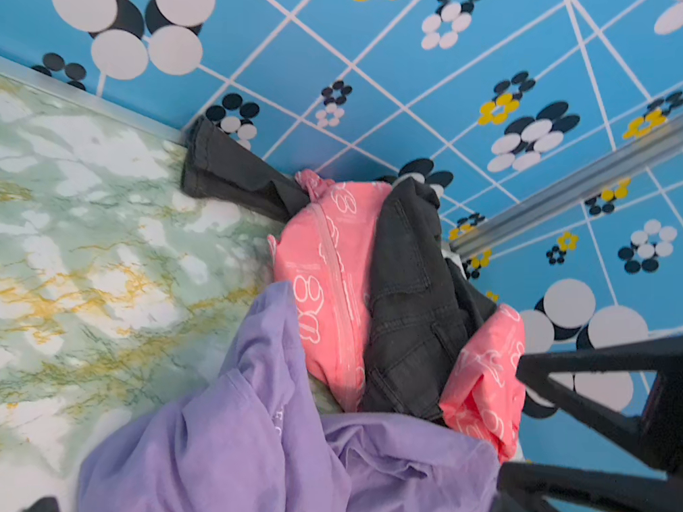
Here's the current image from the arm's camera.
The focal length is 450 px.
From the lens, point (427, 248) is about 23 inches away.
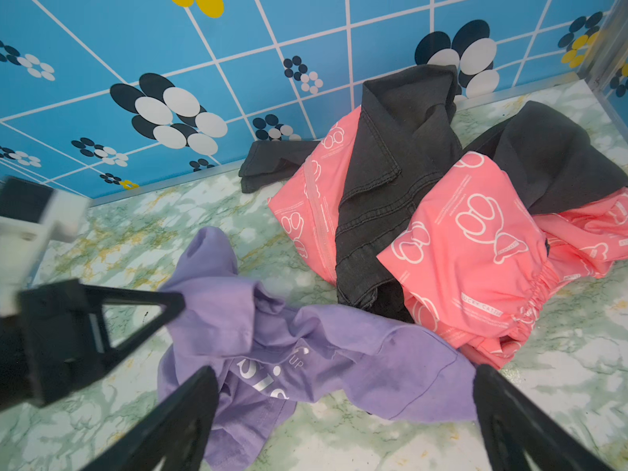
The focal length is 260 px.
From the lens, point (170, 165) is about 24 inches away.
